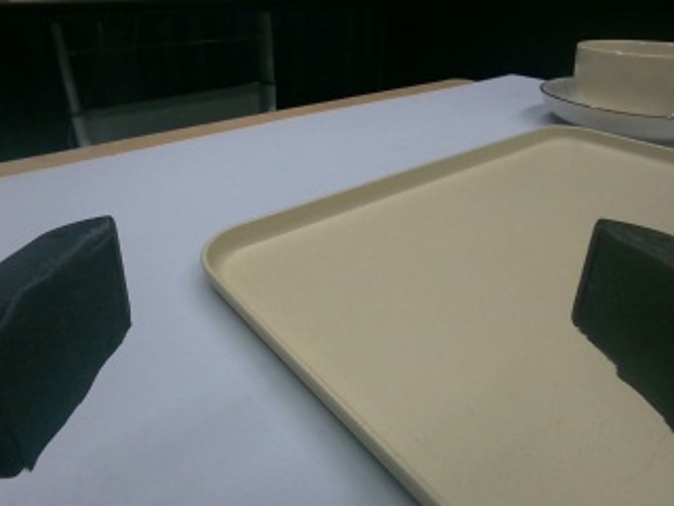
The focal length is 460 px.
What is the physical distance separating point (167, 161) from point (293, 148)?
4.31 inches

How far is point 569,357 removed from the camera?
0.630 ft

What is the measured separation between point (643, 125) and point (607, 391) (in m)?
0.330

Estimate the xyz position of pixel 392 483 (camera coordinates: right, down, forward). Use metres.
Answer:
(0.017, 0.072, 0.142)

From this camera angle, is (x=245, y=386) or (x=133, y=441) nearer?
(x=133, y=441)

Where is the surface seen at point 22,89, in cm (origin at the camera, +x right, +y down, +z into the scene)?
(-97.3, -50.5, 136.7)

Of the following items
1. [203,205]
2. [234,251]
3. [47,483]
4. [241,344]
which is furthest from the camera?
[203,205]

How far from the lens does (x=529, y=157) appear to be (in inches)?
15.59

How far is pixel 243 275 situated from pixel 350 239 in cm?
6.8

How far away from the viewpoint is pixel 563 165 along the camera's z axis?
0.383 m

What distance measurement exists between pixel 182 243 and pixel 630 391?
0.750 ft

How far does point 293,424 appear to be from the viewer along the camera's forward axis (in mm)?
160

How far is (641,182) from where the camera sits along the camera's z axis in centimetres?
35.4

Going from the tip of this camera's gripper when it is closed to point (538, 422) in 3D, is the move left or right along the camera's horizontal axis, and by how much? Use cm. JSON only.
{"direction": "right", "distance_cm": 7.0}

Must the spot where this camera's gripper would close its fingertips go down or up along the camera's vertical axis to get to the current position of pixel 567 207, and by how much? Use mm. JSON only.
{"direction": "up", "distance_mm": 26}

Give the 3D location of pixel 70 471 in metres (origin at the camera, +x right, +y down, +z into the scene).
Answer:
(-0.085, 0.070, 0.142)

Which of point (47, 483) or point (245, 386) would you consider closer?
point (47, 483)

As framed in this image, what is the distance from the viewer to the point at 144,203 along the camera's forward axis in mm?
309

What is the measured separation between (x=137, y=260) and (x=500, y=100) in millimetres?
499

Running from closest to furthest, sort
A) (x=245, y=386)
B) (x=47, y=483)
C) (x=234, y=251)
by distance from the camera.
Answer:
(x=47, y=483) < (x=245, y=386) < (x=234, y=251)

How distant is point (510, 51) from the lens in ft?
4.052

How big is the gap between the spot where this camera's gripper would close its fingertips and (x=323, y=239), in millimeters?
160

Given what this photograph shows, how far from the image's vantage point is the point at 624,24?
0.907m

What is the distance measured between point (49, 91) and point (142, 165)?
136.3 cm

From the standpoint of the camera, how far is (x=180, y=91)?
6.064 ft

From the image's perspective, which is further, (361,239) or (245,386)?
(361,239)

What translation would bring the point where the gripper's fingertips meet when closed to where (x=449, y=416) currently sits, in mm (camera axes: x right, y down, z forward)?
(40, 63, 57)
